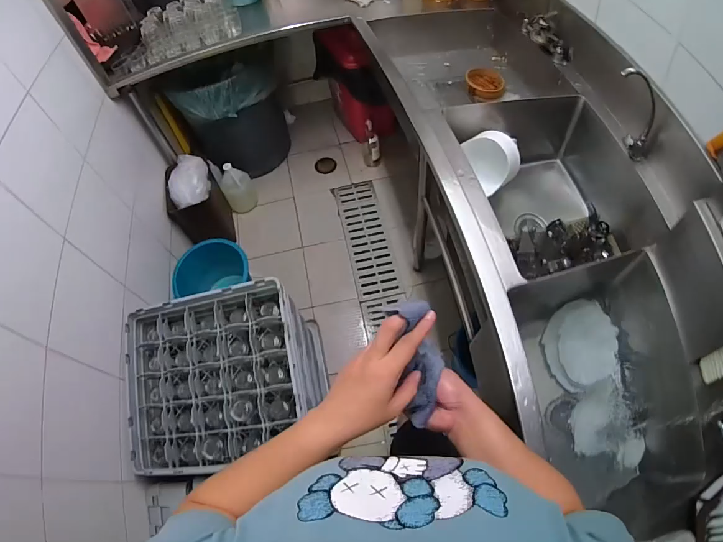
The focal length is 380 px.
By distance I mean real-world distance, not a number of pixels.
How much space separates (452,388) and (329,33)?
1602mm

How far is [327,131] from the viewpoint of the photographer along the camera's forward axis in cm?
204.5

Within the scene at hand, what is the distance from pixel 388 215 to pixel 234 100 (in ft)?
2.88

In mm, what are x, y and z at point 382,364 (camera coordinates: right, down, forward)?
(25, 100, 410)

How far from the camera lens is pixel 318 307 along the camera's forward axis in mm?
1624

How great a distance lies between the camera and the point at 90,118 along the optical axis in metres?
0.94

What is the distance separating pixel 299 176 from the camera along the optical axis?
6.395 feet

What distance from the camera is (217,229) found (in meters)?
1.68

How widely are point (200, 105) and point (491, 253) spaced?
4.331 feet

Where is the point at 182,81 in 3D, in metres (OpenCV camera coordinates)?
(-0.834, -0.958, 1.573)

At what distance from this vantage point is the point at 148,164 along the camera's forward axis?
134.2 cm

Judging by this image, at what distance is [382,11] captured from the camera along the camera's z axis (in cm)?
131.8

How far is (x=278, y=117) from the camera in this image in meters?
1.83

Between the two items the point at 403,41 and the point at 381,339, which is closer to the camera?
the point at 381,339

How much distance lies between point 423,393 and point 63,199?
974mm

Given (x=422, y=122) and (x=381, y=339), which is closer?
(x=381, y=339)

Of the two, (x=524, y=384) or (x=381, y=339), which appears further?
(x=524, y=384)

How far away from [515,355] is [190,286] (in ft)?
4.11

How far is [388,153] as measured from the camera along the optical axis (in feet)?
6.38

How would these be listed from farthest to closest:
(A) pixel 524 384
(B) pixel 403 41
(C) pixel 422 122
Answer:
(B) pixel 403 41, (C) pixel 422 122, (A) pixel 524 384

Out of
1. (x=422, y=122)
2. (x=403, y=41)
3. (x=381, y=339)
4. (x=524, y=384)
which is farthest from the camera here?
(x=403, y=41)

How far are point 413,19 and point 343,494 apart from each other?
1663 mm

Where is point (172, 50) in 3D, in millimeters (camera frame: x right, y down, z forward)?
(-662, -848, 1135)
